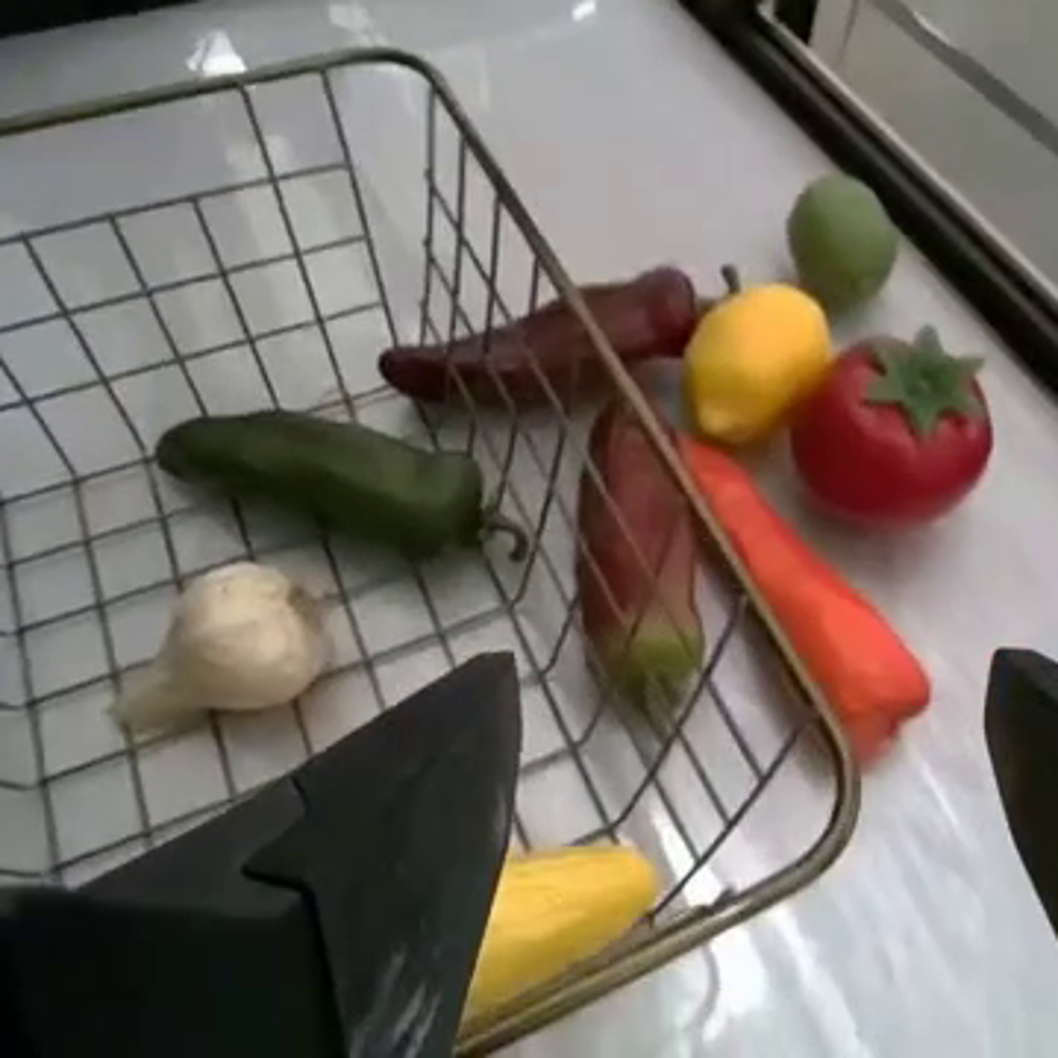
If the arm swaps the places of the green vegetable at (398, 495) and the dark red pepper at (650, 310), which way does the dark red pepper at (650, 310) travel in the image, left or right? left
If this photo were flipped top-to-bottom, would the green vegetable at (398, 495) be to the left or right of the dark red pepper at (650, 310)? left
